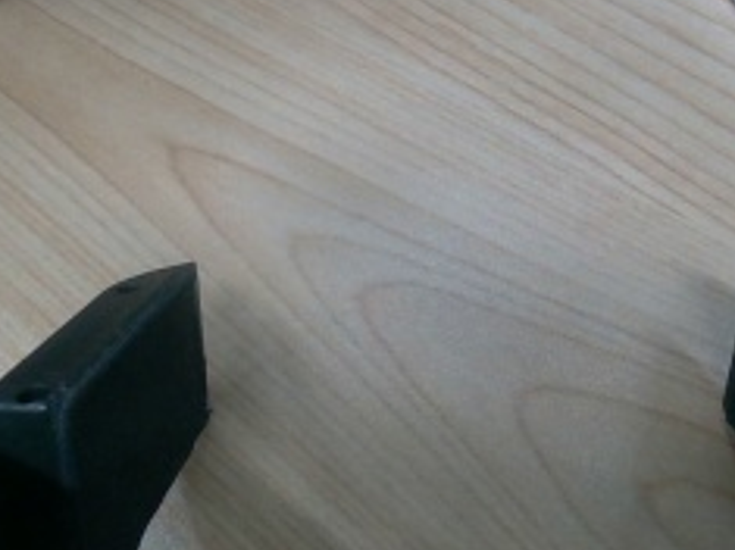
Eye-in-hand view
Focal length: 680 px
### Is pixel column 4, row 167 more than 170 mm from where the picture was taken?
no

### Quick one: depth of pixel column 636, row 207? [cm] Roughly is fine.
12 cm

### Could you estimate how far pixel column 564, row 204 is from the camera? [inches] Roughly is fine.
5 in

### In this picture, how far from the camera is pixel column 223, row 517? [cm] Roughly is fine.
9 cm

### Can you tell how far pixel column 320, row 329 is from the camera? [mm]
107 mm

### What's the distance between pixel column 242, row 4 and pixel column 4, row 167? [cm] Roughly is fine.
6 cm

